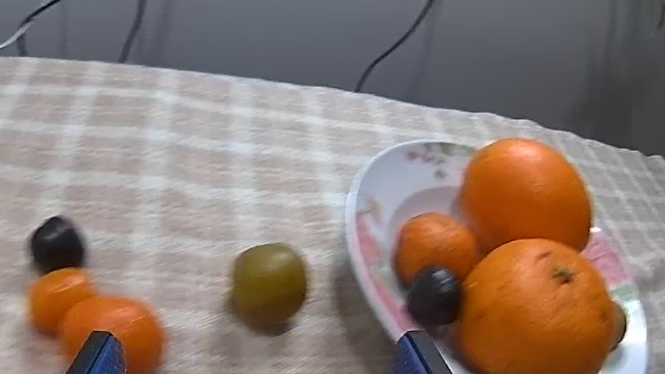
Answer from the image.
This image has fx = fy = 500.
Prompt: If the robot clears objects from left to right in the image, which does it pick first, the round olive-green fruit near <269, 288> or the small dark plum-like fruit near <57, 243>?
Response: the small dark plum-like fruit

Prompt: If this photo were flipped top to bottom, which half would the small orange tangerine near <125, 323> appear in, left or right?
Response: left

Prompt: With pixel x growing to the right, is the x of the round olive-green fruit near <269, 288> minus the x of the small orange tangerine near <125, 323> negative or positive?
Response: positive

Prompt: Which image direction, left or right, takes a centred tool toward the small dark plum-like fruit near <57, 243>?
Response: left

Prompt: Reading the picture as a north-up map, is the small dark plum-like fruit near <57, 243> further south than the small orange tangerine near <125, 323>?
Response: no

